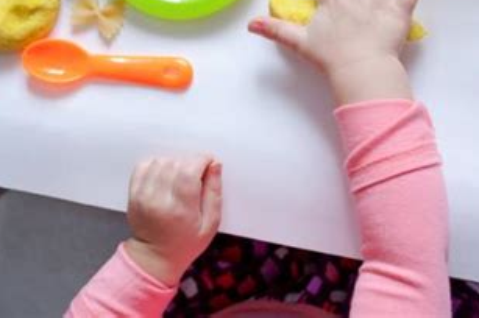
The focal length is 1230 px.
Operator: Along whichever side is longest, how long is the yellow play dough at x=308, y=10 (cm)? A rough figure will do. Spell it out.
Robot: Ten centimetres
